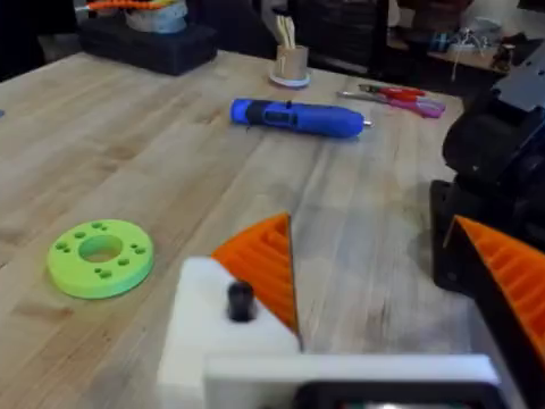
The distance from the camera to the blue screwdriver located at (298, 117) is 24.9 inches.
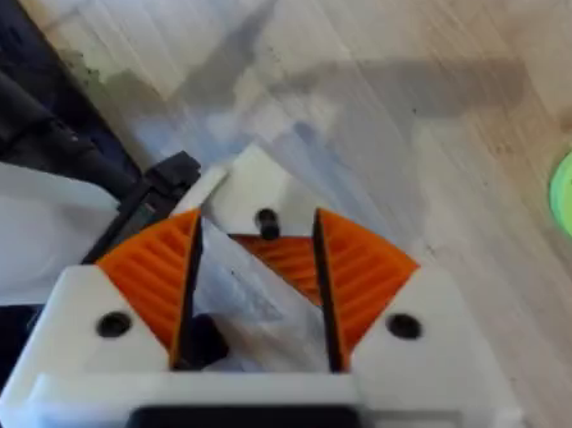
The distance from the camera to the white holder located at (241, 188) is 7.9 inches.
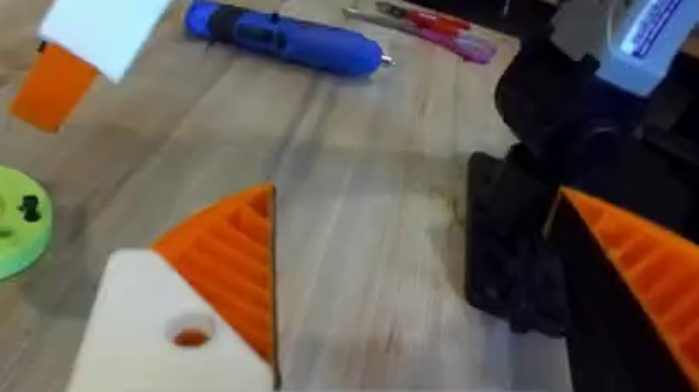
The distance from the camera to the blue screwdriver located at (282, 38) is 24.5 inches.
